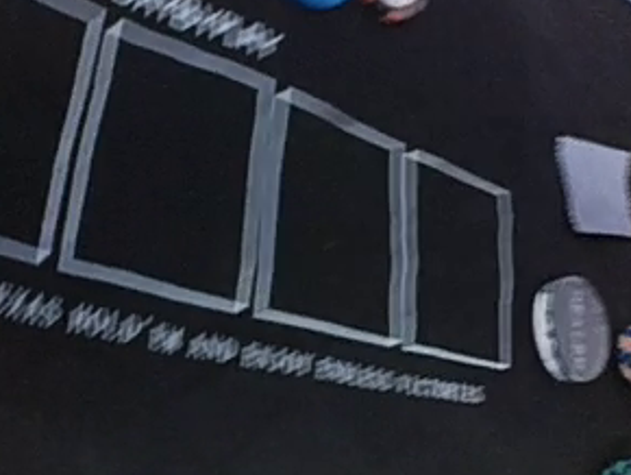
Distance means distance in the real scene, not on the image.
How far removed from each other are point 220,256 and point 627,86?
397 millimetres

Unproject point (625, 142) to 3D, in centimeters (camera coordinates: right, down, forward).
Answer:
(22.5, -6.8, 50.4)

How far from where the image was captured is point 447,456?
1.041 feet

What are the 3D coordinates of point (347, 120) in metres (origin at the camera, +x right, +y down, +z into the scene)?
(0.014, -0.052, 0.329)

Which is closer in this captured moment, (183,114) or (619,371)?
(183,114)

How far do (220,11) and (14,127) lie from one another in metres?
0.107

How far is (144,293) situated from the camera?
248 millimetres

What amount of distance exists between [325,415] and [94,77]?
0.153m

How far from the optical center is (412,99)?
36.1cm

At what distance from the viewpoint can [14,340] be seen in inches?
8.48

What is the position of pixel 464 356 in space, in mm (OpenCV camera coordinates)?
(69, 56, 340)

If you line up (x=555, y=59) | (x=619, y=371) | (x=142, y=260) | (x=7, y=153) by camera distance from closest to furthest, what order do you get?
(x=7, y=153) → (x=142, y=260) → (x=619, y=371) → (x=555, y=59)

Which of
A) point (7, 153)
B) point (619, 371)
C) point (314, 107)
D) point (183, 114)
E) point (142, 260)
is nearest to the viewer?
point (7, 153)

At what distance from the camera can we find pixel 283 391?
0.898ft

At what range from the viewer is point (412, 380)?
0.315m

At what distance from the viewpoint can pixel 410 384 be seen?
0.315 meters

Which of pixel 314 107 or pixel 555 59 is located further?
pixel 555 59

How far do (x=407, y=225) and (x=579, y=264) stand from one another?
0.146 m

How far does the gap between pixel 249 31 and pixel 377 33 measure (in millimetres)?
79

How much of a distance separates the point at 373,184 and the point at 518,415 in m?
0.138

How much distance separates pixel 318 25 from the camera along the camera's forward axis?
33.2cm

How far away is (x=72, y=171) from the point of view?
0.241m

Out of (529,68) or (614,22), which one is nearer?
(529,68)
